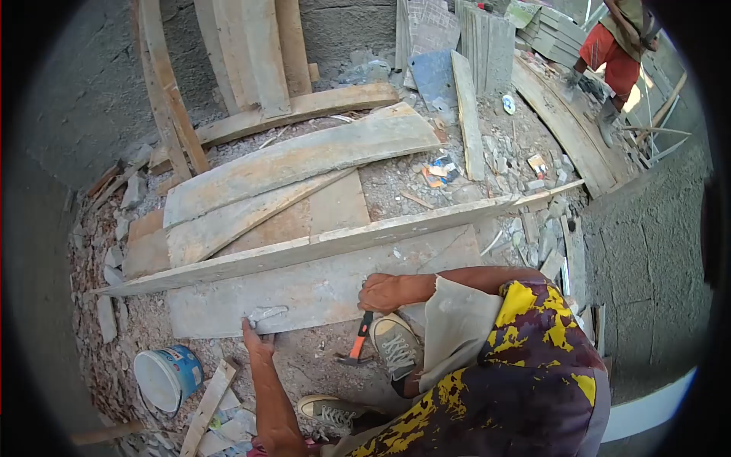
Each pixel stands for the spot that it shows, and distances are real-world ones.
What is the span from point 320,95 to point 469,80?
582 millimetres

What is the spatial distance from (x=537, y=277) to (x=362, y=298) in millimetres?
333

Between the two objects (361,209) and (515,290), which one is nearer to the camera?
(515,290)

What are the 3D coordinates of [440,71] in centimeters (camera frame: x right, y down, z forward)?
(30.8, -63.6, 73.8)

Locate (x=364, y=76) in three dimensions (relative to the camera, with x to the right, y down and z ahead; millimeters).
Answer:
(8, -666, 854)

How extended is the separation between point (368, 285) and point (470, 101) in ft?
2.45

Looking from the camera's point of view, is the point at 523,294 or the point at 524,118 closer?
the point at 523,294

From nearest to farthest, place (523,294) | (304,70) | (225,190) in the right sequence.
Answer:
1. (523,294)
2. (225,190)
3. (304,70)

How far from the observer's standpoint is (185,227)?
0.59 metres

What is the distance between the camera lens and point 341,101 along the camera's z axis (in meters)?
0.74

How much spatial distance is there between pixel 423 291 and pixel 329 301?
275 millimetres

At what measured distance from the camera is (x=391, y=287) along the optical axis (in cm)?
43.0

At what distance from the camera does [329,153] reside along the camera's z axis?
24.63 inches

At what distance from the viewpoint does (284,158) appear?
0.63 meters

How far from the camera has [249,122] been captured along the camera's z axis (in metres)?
0.72

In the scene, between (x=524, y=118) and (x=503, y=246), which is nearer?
(x=503, y=246)

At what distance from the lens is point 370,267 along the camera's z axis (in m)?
0.60

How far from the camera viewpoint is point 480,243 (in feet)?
2.16

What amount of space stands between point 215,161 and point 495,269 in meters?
0.96

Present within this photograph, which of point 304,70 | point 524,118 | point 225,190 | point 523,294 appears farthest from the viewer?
point 524,118

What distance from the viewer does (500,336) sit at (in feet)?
0.72

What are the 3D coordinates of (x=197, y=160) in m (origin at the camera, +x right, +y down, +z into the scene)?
(-0.558, -0.237, 0.623)

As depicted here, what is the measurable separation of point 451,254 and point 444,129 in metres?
0.48
